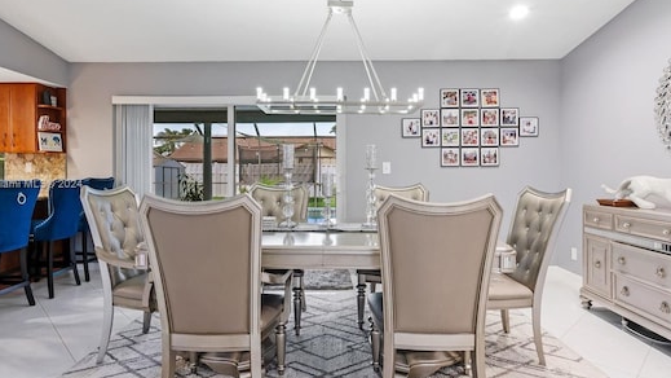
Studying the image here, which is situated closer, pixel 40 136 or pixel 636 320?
pixel 636 320

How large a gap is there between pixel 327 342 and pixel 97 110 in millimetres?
4063

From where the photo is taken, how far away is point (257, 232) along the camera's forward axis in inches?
66.3

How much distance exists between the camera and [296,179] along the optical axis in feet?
16.9

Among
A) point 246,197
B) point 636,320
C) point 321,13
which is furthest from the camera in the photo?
point 321,13

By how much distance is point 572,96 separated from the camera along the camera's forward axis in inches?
180

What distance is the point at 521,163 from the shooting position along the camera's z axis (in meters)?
4.85

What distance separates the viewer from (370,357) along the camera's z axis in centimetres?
253

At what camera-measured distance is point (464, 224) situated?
65.8 inches

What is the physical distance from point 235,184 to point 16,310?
96.6 inches

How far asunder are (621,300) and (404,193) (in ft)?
5.49

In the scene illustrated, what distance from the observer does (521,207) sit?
2.68m

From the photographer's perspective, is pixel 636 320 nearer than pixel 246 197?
No

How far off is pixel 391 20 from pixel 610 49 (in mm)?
2001

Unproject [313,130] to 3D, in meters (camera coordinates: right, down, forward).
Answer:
(-0.27, -0.71, 5.09)

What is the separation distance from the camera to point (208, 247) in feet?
5.56

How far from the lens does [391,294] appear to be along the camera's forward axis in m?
1.75

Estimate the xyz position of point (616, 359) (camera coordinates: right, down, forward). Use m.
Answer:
(1.65, 1.00, 2.53)

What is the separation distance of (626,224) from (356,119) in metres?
2.85

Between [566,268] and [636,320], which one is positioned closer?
[636,320]

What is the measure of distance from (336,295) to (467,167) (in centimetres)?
217

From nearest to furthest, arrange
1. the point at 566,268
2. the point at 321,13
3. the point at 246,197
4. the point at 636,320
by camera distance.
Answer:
1. the point at 246,197
2. the point at 636,320
3. the point at 321,13
4. the point at 566,268

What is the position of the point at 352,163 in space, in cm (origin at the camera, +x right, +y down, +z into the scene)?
(19, -29, 493)
